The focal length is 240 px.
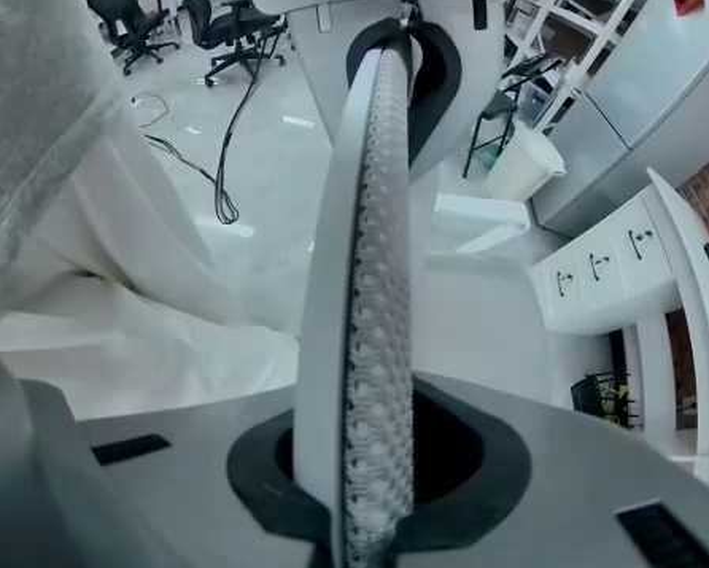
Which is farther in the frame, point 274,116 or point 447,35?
point 274,116

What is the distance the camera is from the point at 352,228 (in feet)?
0.212

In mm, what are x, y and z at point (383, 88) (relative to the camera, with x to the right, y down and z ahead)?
(11, -83, 81)

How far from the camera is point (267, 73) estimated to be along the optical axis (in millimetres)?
1358

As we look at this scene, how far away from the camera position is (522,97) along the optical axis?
1049 mm

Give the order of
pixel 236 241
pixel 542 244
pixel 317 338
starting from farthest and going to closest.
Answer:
pixel 542 244 → pixel 236 241 → pixel 317 338

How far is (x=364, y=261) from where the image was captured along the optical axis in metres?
0.062

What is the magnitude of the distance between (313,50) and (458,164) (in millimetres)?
1430

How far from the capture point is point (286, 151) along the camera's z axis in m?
1.107

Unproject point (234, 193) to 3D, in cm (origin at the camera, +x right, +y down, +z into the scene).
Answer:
(-56.0, -40.0, 100.4)

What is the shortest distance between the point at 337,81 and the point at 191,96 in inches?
79.02

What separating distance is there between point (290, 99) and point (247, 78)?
0.490 metres

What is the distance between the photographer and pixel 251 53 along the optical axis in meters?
1.270

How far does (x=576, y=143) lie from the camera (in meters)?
0.772

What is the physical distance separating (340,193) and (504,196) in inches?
54.11

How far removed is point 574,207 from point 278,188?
1.490 m

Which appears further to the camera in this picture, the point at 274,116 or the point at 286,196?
the point at 274,116

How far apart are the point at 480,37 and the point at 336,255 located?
0.111 meters

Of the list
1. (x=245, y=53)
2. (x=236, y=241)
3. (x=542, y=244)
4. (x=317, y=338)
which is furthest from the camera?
(x=245, y=53)

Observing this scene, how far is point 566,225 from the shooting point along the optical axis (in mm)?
1008

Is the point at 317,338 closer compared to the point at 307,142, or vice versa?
the point at 317,338

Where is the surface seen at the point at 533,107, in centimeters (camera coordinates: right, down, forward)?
(117.0, -115.7, 105.6)

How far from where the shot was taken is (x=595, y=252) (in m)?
0.633
